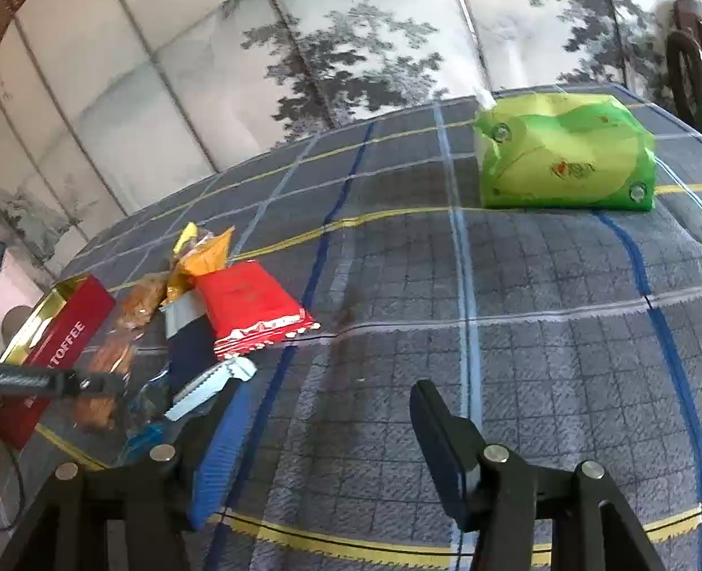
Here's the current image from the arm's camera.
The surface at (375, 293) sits 20.7 cm from the camera.
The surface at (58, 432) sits 20.5 cm from the camera.
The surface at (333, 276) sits 23.4 cm from the camera.
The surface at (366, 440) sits 13.8 cm from the camera.
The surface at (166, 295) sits 30.3 cm from the camera.
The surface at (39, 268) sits 158.1 cm from the camera.
